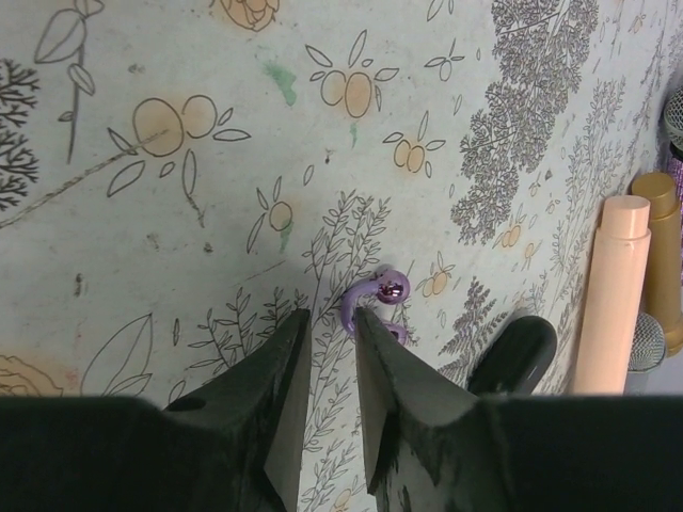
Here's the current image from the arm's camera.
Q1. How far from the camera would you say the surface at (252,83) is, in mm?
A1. about 114 mm

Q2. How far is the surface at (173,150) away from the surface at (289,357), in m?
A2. about 0.054 m

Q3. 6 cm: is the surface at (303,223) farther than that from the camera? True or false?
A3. true

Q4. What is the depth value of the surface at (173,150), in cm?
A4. about 10.6 cm

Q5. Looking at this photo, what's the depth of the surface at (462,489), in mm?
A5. about 42 mm

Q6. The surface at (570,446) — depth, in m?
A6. about 0.031 m

